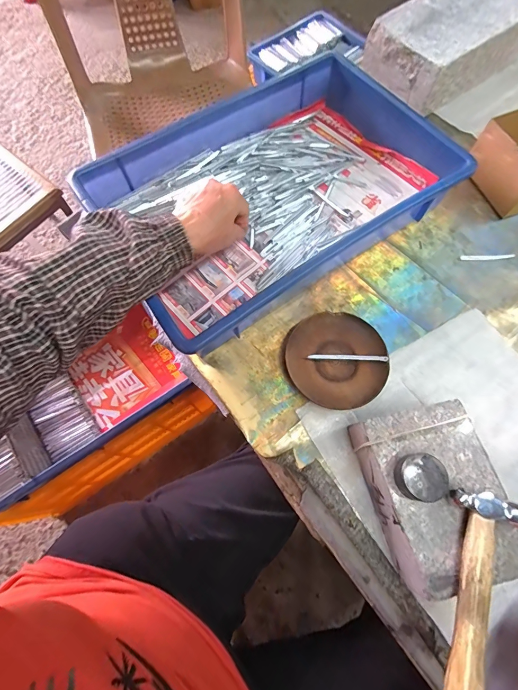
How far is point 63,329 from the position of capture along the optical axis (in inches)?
10.77

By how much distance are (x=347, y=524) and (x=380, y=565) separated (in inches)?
1.80

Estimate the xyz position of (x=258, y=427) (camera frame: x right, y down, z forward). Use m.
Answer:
(0.000, 0.092, 0.373)

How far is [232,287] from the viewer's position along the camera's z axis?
43.4cm

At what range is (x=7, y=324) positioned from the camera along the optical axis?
24.9 cm

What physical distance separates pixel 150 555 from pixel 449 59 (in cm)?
74.2

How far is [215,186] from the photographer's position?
0.354m

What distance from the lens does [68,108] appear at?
1.305 meters

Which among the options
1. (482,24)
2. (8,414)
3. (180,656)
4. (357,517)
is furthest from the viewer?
(482,24)

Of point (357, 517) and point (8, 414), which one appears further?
point (357, 517)

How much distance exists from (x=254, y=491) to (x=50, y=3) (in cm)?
90.2

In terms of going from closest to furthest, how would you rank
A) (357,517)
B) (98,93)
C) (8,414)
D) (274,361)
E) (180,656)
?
(8,414) → (180,656) → (357,517) → (274,361) → (98,93)

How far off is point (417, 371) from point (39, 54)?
1.905m

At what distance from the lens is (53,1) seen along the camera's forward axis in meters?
0.612

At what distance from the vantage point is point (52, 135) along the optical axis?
1277mm

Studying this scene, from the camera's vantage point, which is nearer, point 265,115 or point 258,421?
point 258,421

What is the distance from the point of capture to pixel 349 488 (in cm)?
35.3

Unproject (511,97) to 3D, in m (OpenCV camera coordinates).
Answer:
(0.413, -0.406, 0.550)

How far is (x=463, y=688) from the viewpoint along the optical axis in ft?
0.781

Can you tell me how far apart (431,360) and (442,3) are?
54.8cm

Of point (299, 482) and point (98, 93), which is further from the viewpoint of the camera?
point (98, 93)

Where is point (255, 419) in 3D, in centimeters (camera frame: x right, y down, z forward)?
(-0.4, 8.3, 37.7)

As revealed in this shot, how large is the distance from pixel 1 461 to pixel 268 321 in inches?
20.10
